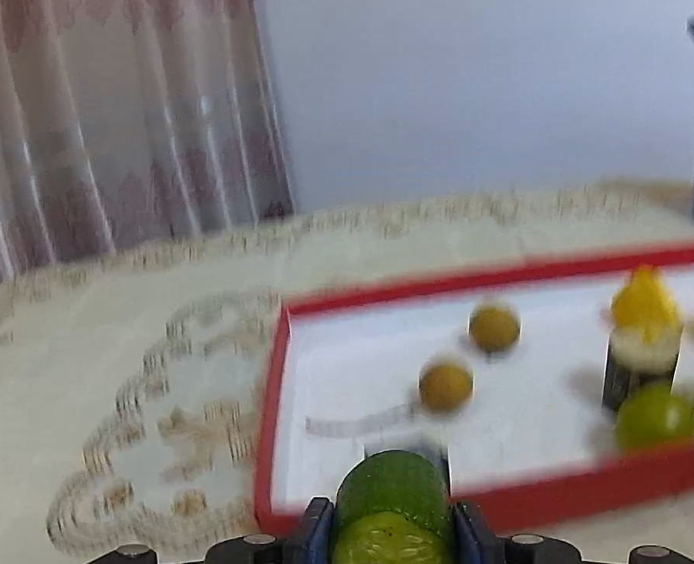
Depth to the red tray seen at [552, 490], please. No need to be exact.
I'd estimate 7 in.
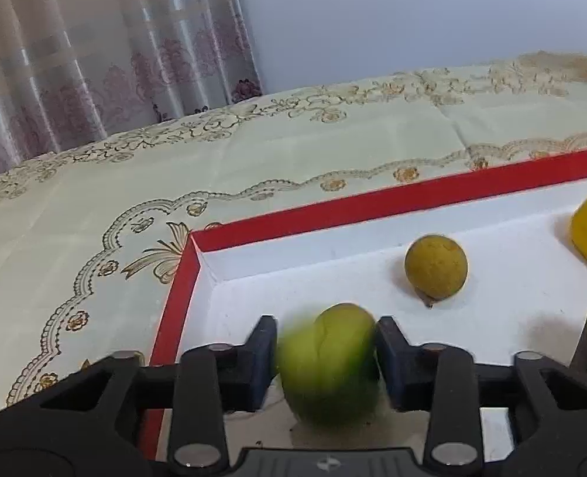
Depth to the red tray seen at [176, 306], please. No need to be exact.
I'd estimate 8 in.
